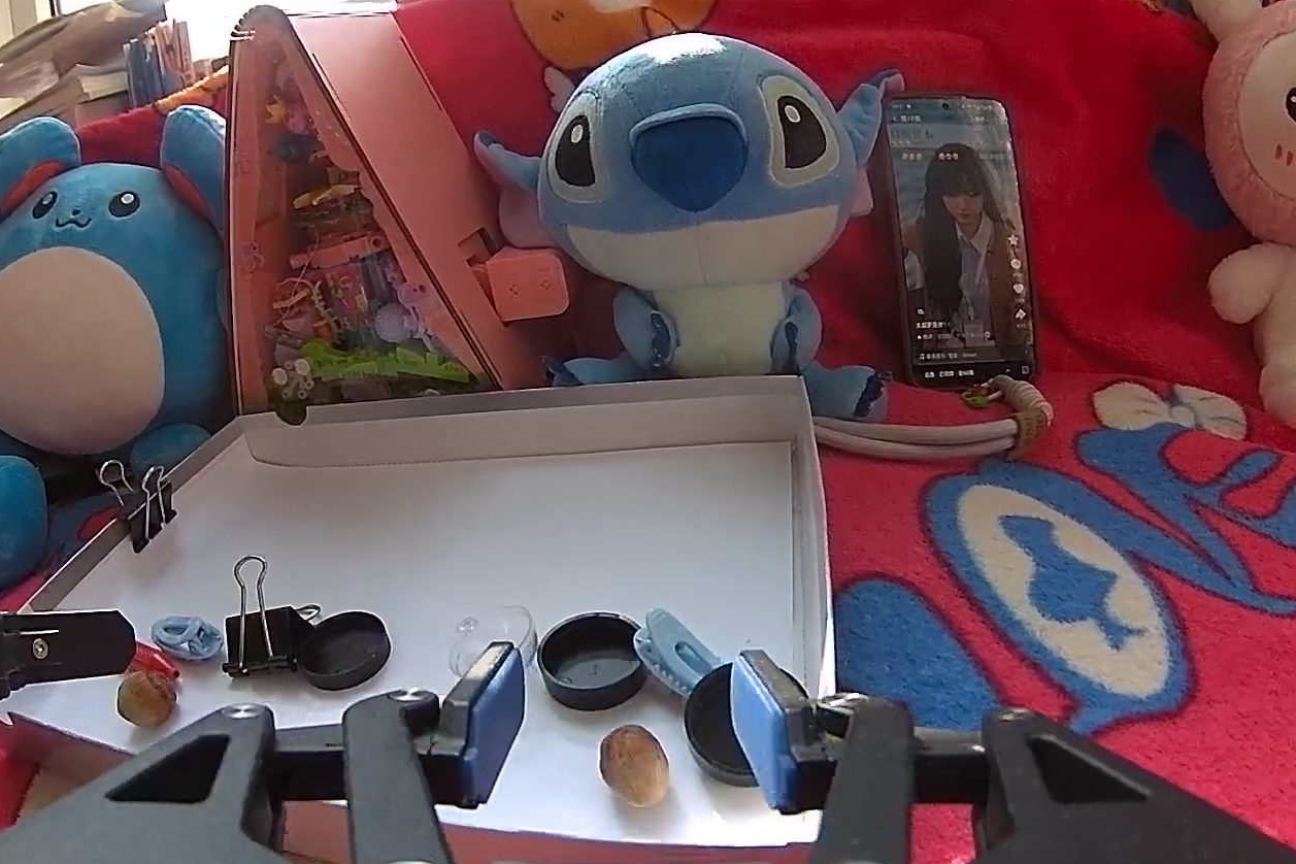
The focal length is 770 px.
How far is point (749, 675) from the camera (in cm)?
11.6
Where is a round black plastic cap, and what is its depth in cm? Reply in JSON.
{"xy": [590, 664], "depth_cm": 23.3}
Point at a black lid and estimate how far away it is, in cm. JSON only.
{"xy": [709, 733], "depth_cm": 20.0}
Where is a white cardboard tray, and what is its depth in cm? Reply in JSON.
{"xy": [682, 496], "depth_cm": 31.6}
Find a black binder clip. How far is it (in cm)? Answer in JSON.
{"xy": [263, 640], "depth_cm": 24.2}
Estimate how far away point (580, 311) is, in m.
0.383
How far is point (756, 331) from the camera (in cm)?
34.4
